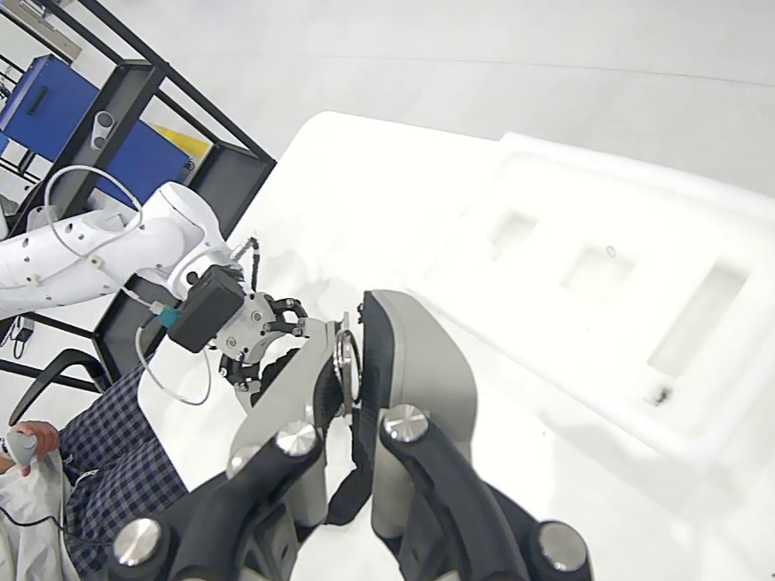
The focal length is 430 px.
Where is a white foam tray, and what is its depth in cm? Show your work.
Pixel: (660, 294)
Edge pixels: (558, 387), (689, 174)
Size in pixels = sqrt((689 - 558)**2 + (387 - 174)**2) = 250 px
True size ~ 21.1 cm
Depth = focal length * true size / size in pixels = 430 * 21.1 / 250 = 36.3 cm
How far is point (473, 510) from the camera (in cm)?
7.1
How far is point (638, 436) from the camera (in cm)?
30.4
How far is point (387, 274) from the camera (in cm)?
52.6
